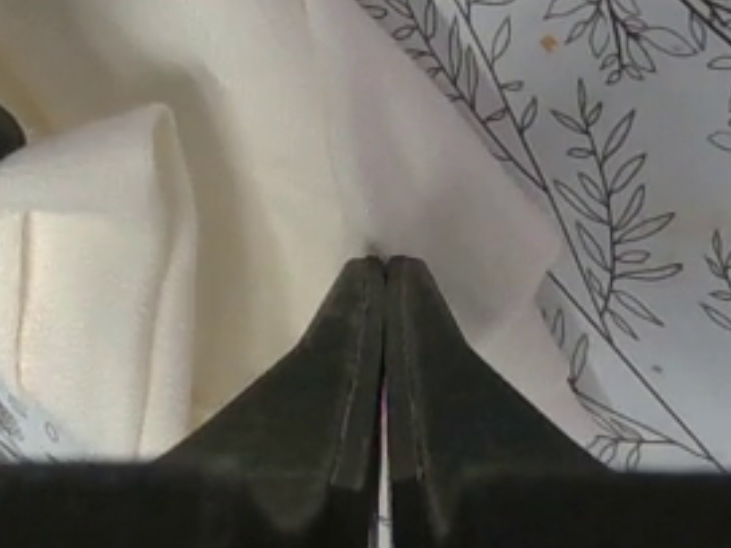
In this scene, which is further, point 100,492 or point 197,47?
point 197,47

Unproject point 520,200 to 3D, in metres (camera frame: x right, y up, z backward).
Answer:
(0.023, 0.011, -0.154)

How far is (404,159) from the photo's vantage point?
0.477ft

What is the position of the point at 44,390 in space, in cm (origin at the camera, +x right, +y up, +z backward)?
(-5.1, -1.8, -17.4)

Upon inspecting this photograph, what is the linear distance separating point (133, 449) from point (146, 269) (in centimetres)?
3.3

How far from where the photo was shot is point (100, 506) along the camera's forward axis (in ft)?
0.112

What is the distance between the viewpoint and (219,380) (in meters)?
0.177

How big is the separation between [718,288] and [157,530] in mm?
130

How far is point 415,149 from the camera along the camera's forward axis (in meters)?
0.146

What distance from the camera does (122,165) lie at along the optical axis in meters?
0.150

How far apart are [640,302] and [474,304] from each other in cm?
2.6

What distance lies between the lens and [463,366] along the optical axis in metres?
0.102

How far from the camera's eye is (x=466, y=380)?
0.320ft

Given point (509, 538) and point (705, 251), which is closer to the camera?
point (509, 538)

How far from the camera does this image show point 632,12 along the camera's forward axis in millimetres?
133

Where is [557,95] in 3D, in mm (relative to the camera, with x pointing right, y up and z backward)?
(27, 25, -145)

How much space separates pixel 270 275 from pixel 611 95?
0.061 metres

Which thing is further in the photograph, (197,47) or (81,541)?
(197,47)

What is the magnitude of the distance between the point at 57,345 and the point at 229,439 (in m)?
0.093

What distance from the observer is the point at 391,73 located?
146 mm

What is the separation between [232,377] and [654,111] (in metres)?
0.082
